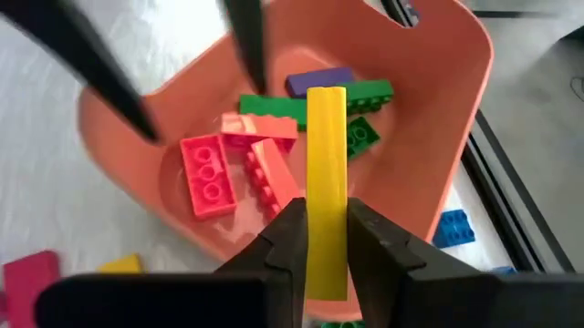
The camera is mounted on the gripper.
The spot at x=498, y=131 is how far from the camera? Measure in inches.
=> 63.9 in
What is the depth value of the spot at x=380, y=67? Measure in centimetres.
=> 31.2 cm
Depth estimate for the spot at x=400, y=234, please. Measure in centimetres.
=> 7.6 cm
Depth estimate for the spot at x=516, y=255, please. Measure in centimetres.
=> 29.4 cm
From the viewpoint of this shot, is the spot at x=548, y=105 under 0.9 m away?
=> no
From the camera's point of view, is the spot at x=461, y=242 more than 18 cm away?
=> yes
